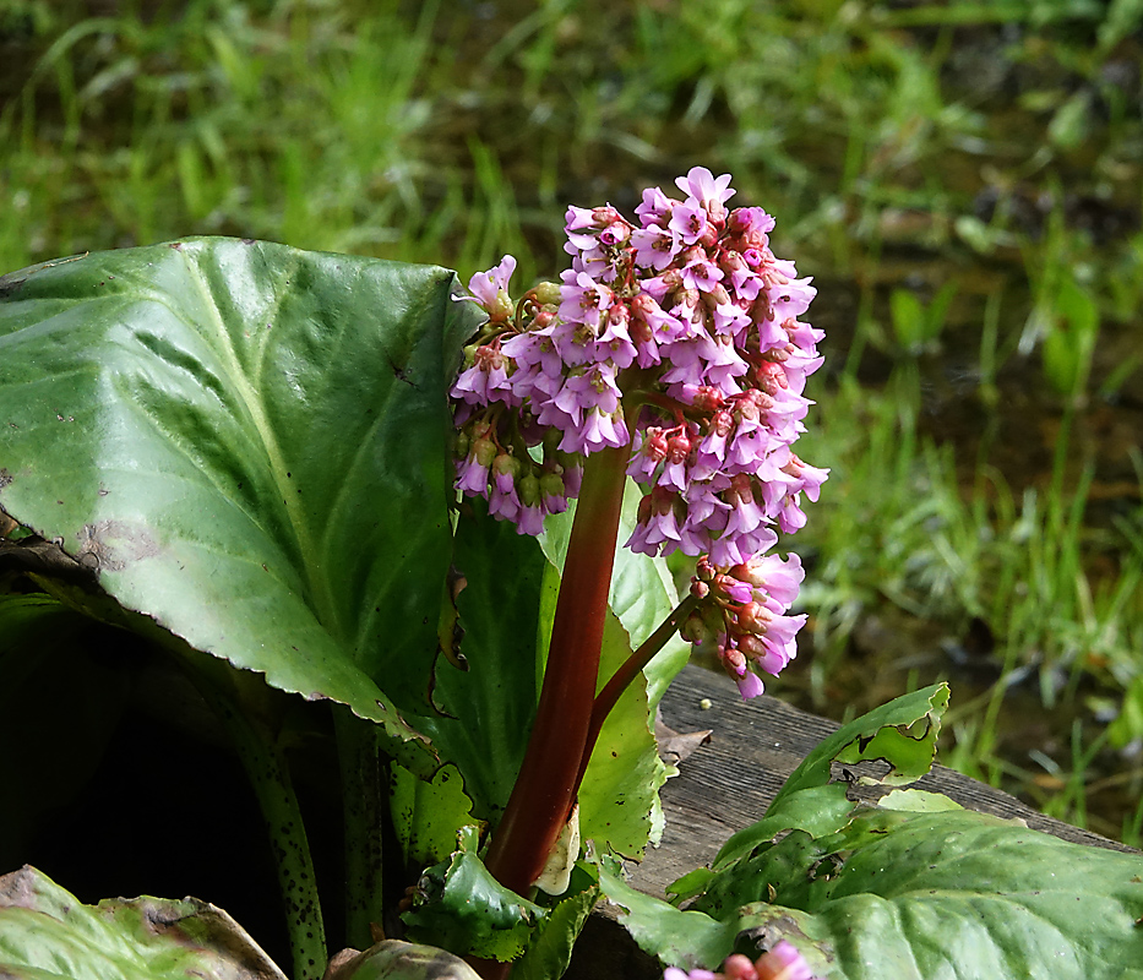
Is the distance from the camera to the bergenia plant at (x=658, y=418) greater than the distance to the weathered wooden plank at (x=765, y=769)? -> no
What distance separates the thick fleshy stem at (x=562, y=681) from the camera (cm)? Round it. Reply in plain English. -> The thick fleshy stem at (x=562, y=681) appears at a camera distance of 77 cm.
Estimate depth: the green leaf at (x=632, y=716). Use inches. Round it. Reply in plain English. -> Along the camera's viewing axis, the green leaf at (x=632, y=716) is 32 in out.
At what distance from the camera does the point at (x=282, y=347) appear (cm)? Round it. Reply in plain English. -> The point at (x=282, y=347) is at a depth of 80 cm.
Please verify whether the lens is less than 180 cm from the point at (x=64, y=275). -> yes
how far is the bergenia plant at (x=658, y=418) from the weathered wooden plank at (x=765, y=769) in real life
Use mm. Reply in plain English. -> The weathered wooden plank at (x=765, y=769) and the bergenia plant at (x=658, y=418) sit about 258 mm from each other.
